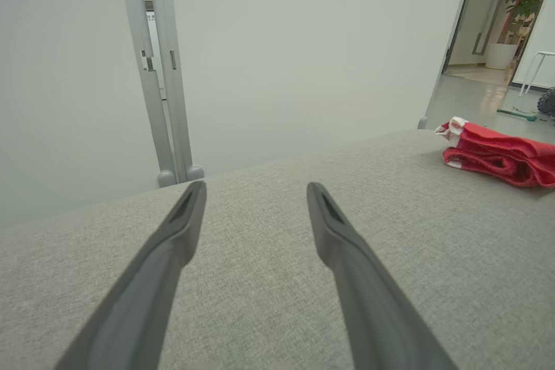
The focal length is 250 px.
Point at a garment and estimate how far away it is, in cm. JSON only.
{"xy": [511, 154], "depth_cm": 28.7}
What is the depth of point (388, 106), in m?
0.82
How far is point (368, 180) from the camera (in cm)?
31.2
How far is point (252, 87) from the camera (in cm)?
59.1
